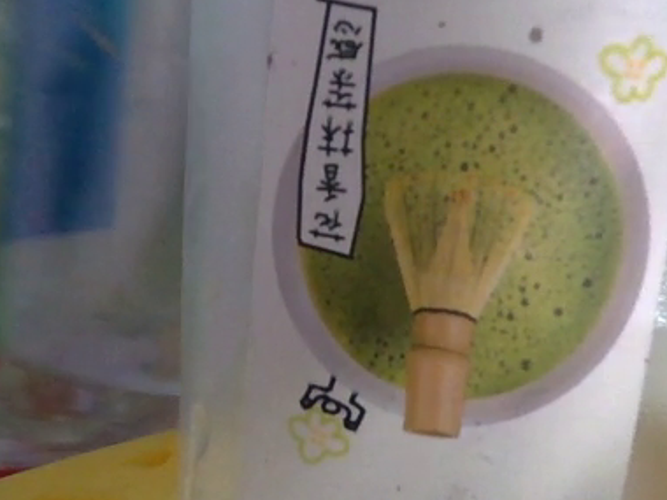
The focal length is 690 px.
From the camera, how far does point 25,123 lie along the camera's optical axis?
0.165 meters

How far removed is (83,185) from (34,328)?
3.7cm

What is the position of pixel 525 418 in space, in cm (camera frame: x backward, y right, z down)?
(-5.5, 1.5, 1.4)

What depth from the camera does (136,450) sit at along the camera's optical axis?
79mm

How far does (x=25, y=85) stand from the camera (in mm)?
164

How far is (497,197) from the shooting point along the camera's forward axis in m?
0.051

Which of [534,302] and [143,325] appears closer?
[534,302]

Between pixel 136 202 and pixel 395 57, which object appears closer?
pixel 395 57

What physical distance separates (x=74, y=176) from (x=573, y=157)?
0.140 meters

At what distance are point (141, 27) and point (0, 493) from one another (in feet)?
0.378

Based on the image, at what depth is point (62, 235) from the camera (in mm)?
169

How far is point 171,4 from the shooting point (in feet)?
0.520

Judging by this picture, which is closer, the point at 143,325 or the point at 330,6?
the point at 330,6

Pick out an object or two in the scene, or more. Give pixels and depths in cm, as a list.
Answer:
- matcha-label bottle (459, 214): 5.2 cm

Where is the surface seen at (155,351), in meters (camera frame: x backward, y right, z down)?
(-0.170, -0.042, 0.024)

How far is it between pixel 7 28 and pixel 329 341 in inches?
5.71

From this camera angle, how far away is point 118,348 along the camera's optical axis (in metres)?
0.171

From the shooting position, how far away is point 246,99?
5.4 centimetres
